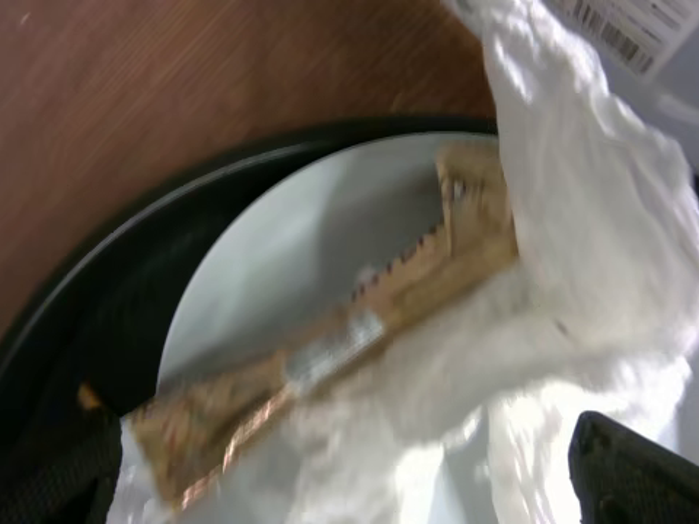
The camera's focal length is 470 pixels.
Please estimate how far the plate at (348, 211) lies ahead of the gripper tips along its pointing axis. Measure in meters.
~0.089 m
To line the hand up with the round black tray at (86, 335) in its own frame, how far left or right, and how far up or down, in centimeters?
10.7 cm to the left / 3.8 cm down
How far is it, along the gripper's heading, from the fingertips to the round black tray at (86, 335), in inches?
~3.6 in
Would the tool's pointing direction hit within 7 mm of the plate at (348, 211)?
no
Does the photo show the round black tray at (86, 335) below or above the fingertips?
above
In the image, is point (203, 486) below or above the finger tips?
below
